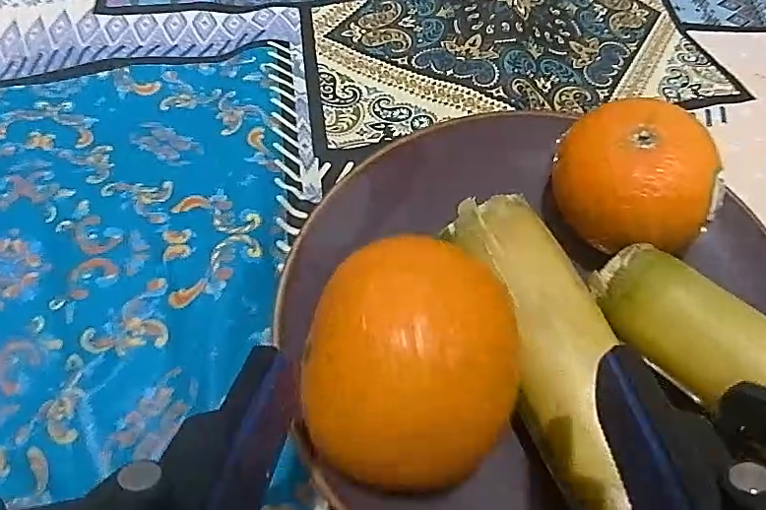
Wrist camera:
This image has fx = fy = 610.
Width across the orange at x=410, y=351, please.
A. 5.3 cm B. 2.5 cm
A.
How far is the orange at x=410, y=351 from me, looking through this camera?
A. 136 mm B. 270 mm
A.
